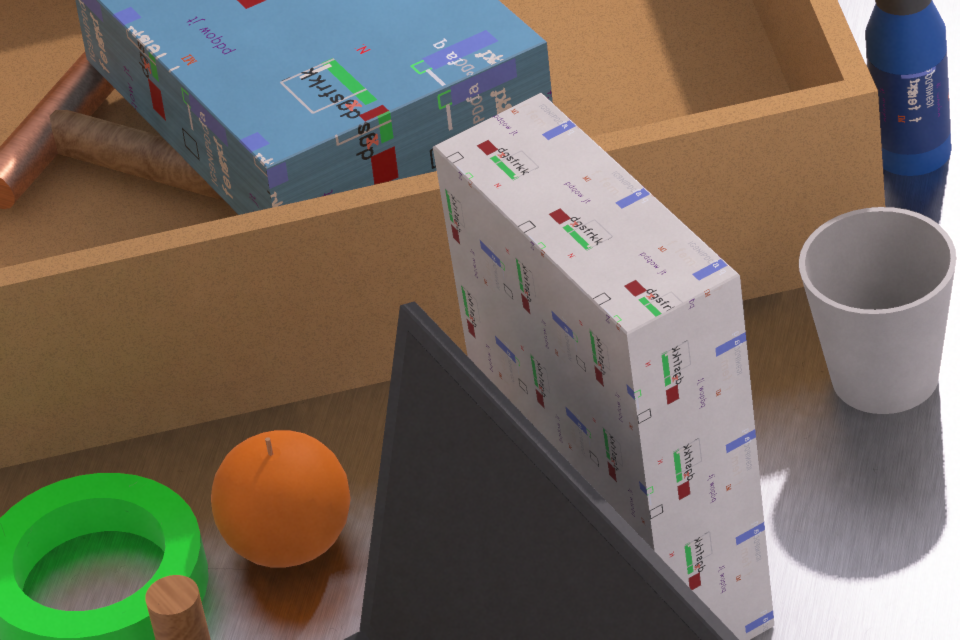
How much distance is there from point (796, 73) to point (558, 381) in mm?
379

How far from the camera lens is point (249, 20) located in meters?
2.104

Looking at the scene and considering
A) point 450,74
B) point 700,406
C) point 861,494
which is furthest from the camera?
point 450,74

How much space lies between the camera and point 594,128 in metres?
2.146

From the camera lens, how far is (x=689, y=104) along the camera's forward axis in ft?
7.058

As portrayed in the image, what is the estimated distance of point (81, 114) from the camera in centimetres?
216.3

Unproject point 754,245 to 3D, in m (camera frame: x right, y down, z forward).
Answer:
(0.140, -0.038, 2.013)

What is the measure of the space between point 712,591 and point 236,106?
399mm

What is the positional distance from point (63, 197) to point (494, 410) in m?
0.503

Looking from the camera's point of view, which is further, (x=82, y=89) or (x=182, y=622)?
(x=82, y=89)

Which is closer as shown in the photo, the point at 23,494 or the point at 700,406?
the point at 700,406

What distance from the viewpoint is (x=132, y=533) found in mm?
1966

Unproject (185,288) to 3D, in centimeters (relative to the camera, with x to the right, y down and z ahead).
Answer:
(-14.6, -1.6, 195.6)

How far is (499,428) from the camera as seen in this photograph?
1.724 metres

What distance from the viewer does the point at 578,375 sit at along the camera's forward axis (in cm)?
177.1

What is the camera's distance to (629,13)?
87.20 inches

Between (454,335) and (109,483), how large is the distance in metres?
0.194
